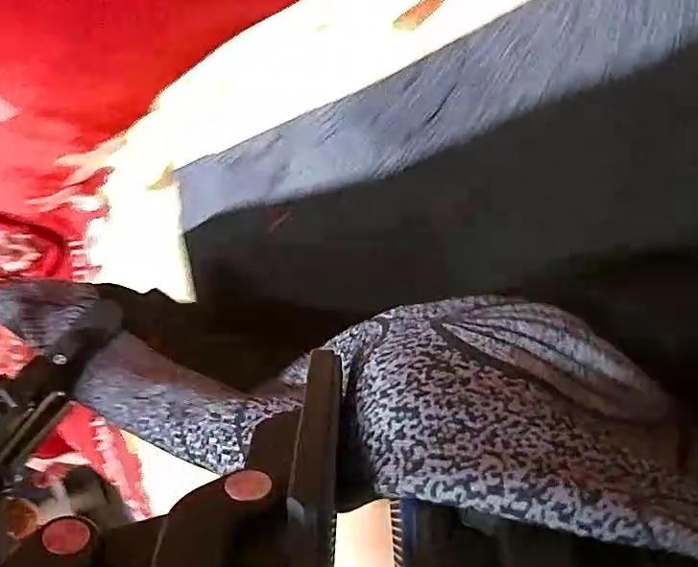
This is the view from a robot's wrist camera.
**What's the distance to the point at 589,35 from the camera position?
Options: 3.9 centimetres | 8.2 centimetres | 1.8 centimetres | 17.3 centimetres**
17.3 centimetres

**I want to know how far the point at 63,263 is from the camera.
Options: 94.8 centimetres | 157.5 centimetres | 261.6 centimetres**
94.8 centimetres

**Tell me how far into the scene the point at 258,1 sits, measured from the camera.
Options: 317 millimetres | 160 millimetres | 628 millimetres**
317 millimetres

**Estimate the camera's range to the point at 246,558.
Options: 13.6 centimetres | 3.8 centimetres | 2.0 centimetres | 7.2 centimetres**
7.2 centimetres

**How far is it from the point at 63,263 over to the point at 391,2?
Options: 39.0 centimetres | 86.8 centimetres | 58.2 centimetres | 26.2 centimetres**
86.8 centimetres

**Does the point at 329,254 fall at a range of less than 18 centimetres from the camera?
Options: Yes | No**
No

